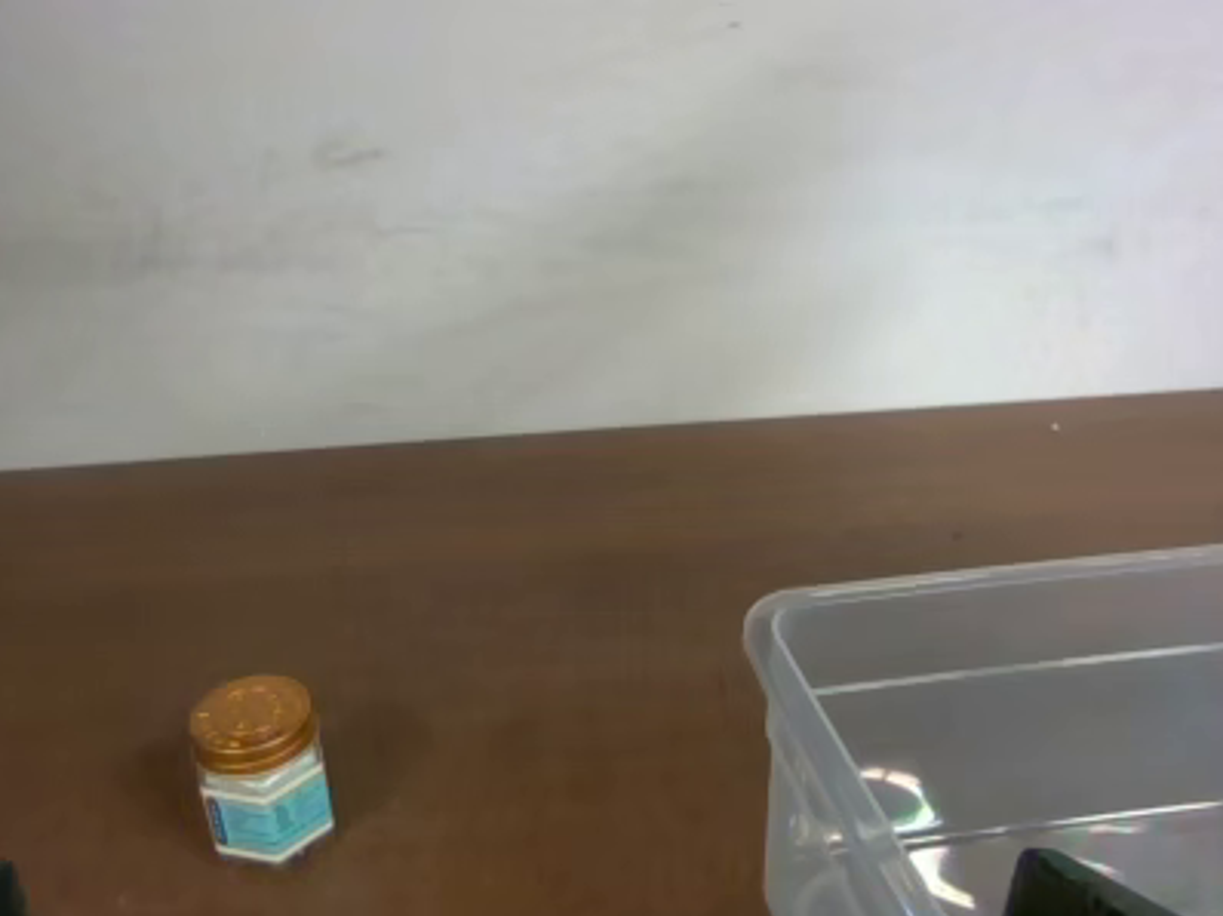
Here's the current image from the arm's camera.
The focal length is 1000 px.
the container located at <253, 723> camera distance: 31 cm
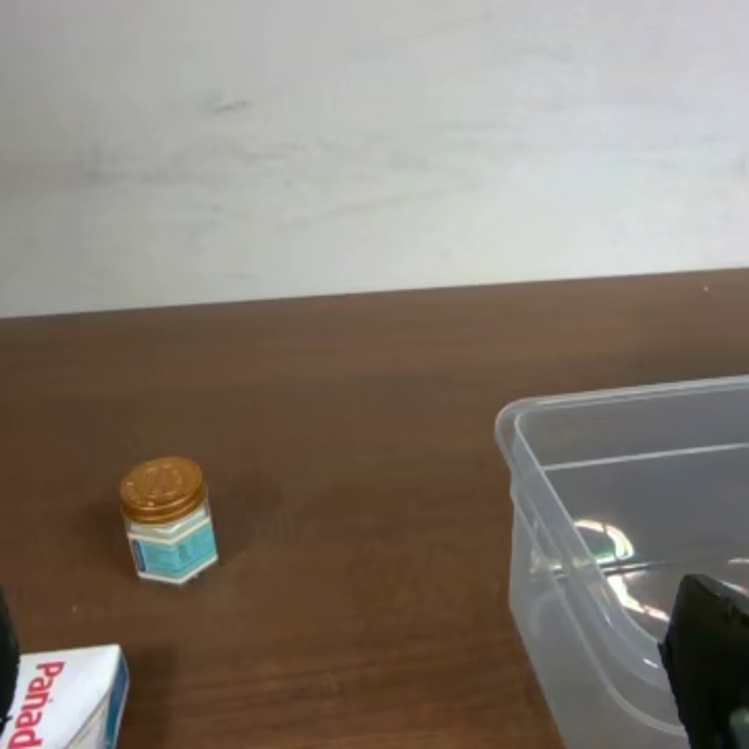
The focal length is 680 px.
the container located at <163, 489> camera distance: 31 cm
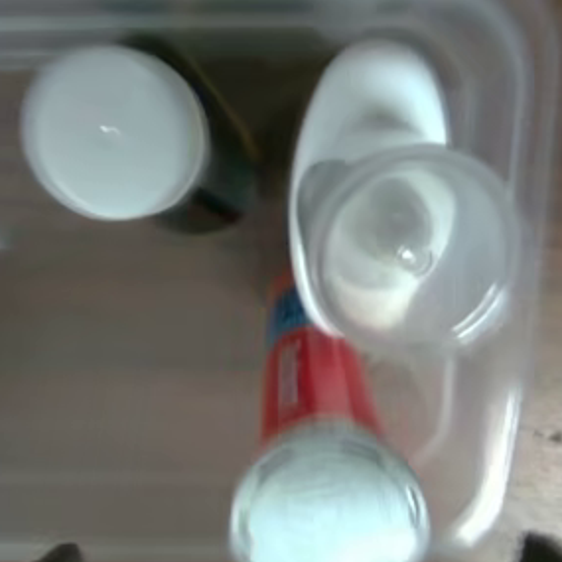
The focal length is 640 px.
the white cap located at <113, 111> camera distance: 11 cm
